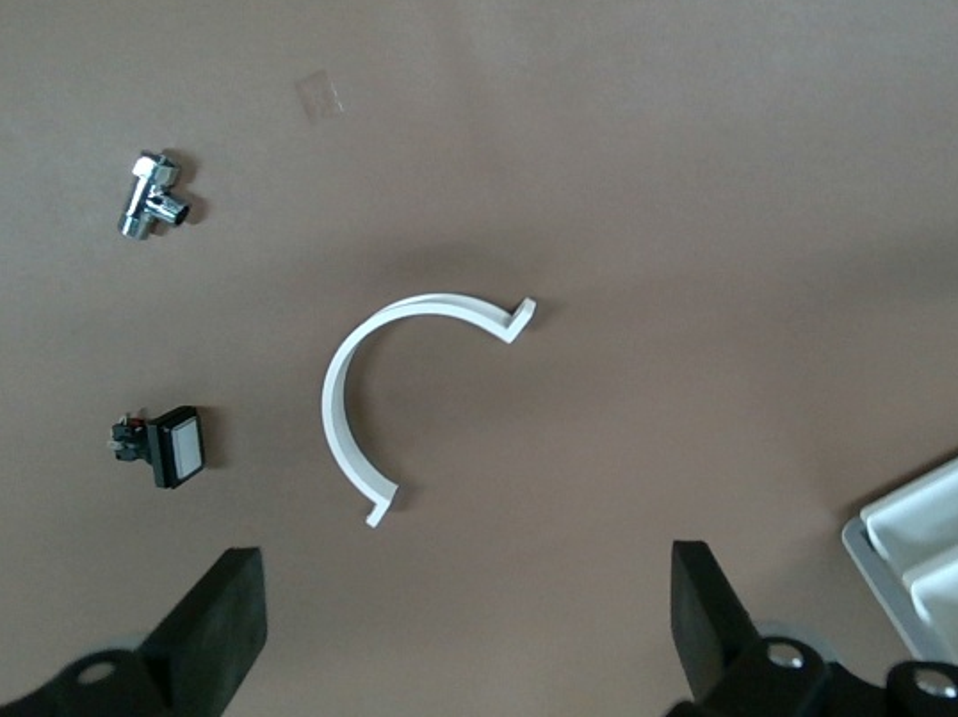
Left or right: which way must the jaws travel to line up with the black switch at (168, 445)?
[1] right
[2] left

[2] left

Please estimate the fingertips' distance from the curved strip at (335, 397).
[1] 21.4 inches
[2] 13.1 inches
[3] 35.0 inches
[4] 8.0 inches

[2] 13.1 inches

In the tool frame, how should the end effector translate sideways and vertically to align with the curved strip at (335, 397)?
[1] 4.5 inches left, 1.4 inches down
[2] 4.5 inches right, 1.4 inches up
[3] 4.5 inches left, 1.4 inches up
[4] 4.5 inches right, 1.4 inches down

[1] 4.5 inches left, 1.4 inches down

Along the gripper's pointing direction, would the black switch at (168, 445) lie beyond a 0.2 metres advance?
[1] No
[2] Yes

[2] Yes

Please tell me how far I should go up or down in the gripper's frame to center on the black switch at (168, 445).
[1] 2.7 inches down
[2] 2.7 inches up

[1] 2.7 inches down

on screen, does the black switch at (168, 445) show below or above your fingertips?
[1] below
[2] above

[2] above

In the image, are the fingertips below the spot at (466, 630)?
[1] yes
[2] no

[2] no

